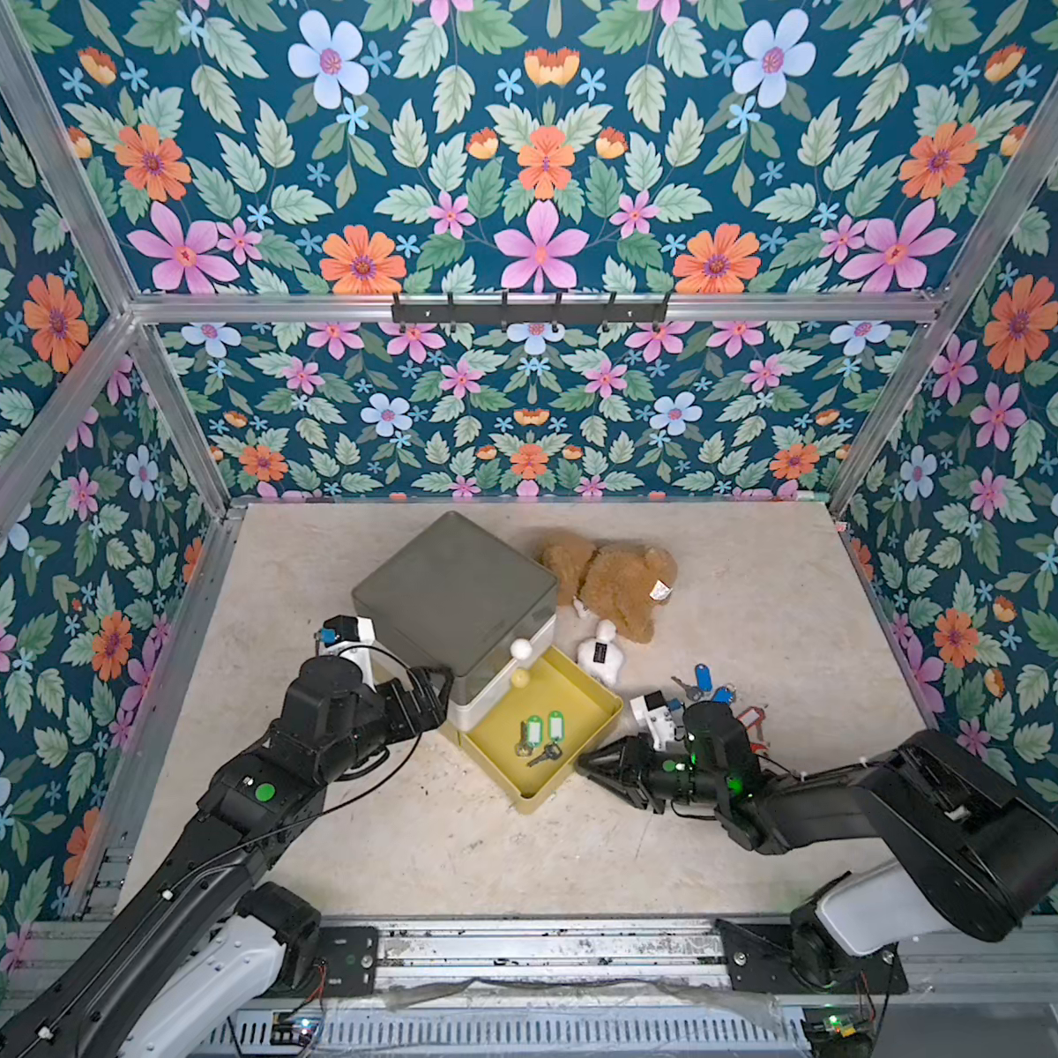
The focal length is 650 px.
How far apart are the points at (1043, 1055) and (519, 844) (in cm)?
61.2
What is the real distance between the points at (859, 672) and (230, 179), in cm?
113.9
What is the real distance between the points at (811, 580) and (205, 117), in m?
1.12
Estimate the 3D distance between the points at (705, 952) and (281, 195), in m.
1.08
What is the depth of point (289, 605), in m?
1.08
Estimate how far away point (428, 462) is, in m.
1.20
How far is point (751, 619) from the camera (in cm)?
107.7
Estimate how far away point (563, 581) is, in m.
0.99
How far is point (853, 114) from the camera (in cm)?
77.5
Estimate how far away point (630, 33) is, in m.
0.71
